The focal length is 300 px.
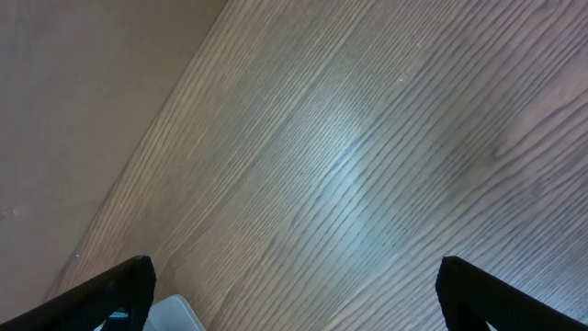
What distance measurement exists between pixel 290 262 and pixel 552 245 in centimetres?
28.1

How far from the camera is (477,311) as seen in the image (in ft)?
0.25

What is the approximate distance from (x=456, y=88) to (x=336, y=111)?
0.427 feet

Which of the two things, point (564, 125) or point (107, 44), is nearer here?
point (564, 125)

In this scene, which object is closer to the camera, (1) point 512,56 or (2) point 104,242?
(1) point 512,56

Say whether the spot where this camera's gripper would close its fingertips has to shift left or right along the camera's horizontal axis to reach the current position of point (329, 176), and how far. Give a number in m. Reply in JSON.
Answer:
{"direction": "right", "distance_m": 0.047}

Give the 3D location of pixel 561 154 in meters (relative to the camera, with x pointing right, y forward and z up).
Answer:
(0.265, 0.289, 0.009)

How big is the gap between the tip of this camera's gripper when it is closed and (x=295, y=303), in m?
0.33

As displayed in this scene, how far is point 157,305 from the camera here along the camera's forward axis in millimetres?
448

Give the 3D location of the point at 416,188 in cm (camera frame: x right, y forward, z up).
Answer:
(14.1, 33.4, -2.8)

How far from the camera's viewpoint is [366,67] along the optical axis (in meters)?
0.35

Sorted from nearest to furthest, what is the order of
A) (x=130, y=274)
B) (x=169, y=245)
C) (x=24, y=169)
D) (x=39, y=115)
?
(x=130, y=274) → (x=39, y=115) → (x=24, y=169) → (x=169, y=245)

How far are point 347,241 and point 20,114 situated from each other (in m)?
0.38

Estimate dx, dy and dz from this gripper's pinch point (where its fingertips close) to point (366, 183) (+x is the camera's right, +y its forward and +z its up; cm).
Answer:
(8.8, 25.7, 1.2)

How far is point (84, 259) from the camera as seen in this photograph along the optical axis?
1.687ft

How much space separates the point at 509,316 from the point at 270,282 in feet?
1.19

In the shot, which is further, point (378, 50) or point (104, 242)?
point (104, 242)

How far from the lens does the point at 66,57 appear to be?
11.77 inches

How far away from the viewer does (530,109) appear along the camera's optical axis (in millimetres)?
296

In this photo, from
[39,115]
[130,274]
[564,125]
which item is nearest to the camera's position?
[130,274]

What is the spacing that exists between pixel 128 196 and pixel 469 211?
1.571 ft

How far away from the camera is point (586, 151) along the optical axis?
28.3 centimetres

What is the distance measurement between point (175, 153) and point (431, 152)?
1.129 feet

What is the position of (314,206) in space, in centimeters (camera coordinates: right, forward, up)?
(2.9, 37.4, -5.3)

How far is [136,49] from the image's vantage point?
35.2 cm

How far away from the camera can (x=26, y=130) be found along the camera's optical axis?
1.042 ft

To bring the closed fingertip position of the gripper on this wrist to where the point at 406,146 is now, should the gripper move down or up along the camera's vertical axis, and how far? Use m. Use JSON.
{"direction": "up", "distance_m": 0.055}
